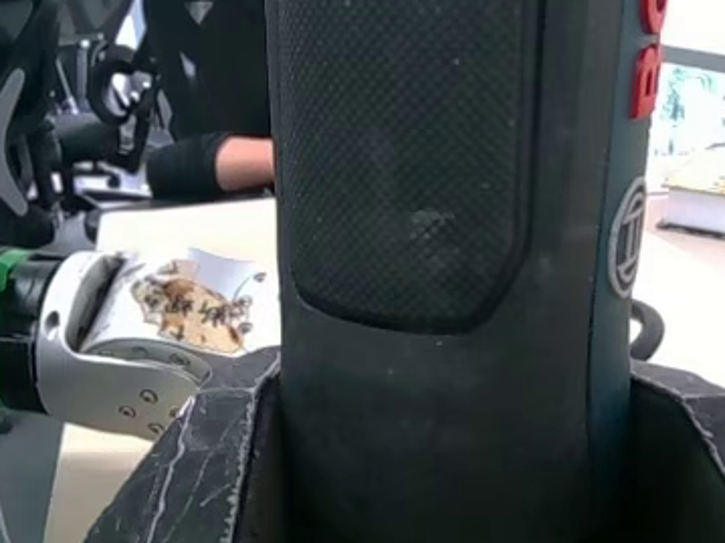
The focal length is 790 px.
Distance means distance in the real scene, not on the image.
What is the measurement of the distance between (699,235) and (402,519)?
0.554 metres

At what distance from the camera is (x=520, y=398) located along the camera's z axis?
6.8cm

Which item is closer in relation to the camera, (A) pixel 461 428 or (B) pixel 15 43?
(A) pixel 461 428

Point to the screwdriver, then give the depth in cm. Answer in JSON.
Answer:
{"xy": [445, 110], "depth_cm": 6.2}

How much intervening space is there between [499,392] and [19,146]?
149.0cm

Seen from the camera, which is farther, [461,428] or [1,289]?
[1,289]

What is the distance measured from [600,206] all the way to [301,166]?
2.6 cm

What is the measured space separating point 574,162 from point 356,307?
0.022 m

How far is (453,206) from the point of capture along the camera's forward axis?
64 millimetres

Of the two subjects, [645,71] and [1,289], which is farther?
[1,289]

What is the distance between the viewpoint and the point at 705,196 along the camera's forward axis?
56.0 cm

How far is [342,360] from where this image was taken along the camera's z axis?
0.072m

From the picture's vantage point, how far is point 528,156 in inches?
2.43

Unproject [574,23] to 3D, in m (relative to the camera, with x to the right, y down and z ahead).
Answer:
(0.016, -0.019, 0.060)

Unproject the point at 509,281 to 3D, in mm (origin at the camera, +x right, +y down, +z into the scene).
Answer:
(12, 1, 64)

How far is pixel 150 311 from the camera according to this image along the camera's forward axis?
252 millimetres

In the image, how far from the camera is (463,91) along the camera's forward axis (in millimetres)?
61

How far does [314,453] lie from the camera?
0.077 m
